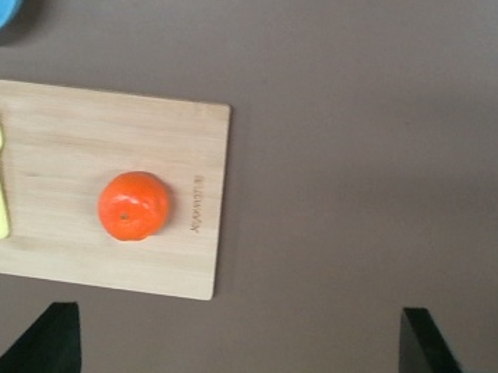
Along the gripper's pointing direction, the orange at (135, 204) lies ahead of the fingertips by 41.2 centimetres.
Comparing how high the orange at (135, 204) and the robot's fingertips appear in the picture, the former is higher.
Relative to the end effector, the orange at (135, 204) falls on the left.
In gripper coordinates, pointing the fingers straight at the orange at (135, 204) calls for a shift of 14.0 centimetres left and 5.1 centimetres down.
